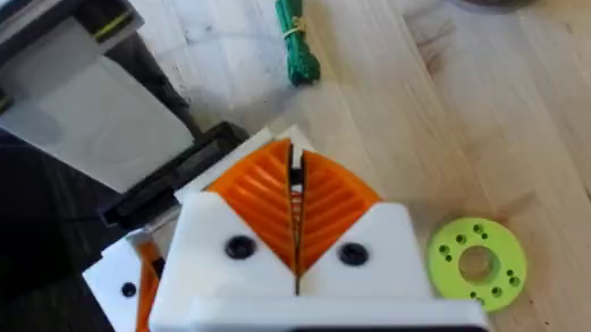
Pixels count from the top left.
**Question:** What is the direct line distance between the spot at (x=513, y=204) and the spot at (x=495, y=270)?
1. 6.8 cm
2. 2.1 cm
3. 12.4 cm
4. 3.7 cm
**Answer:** 1.

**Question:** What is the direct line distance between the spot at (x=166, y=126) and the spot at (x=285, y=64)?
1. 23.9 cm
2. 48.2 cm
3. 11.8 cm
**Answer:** 1.

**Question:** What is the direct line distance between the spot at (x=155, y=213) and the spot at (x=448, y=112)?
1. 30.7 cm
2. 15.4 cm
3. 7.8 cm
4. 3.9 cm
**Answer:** 1.

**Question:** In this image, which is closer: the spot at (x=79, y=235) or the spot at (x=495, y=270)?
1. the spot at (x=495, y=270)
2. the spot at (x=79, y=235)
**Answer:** 1.

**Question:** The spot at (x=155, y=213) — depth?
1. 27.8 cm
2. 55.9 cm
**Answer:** 1.

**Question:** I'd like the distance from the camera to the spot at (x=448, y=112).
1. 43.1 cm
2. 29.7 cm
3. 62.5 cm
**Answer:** 1.

